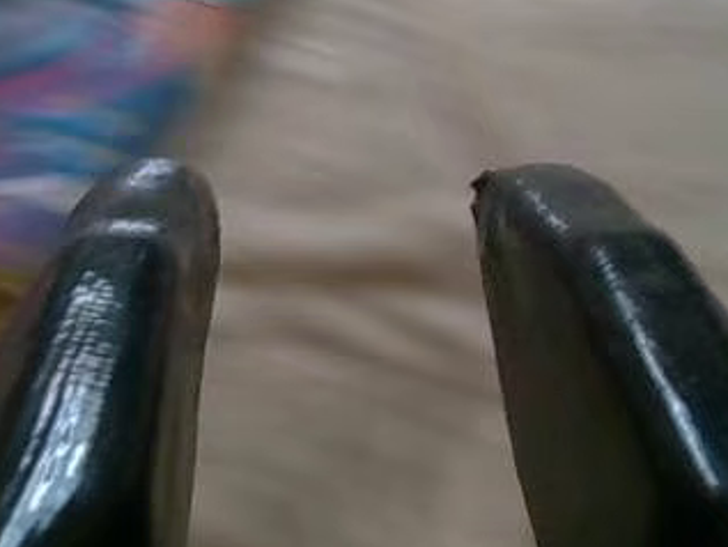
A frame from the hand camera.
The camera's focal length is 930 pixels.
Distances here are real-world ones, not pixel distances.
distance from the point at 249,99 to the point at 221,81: 8 mm
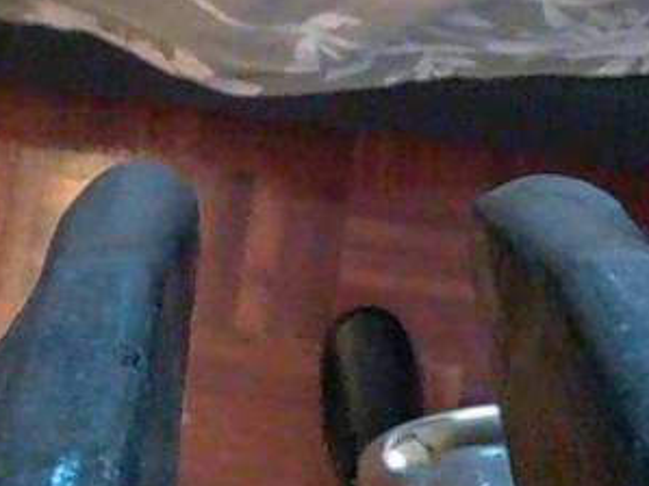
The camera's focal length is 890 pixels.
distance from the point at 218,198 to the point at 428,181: 167 mm
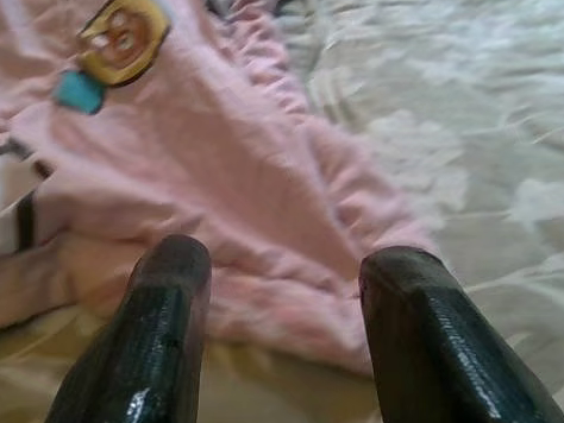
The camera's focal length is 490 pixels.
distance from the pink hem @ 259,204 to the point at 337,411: 129 mm
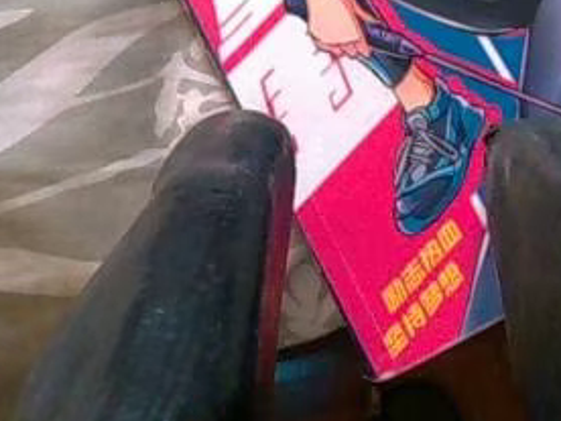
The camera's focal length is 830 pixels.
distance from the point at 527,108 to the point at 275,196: 156 mm
